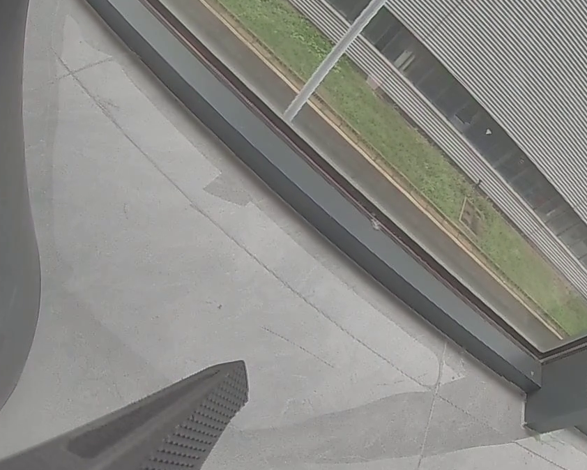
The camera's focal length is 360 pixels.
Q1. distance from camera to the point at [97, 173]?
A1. about 49.3 centimeters

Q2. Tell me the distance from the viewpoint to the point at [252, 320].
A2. about 50.8 centimeters

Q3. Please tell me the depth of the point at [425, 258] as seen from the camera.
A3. about 66.4 centimeters

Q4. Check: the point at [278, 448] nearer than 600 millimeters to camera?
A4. yes

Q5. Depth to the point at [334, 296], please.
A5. about 58.9 centimeters

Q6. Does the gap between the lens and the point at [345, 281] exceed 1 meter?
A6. no

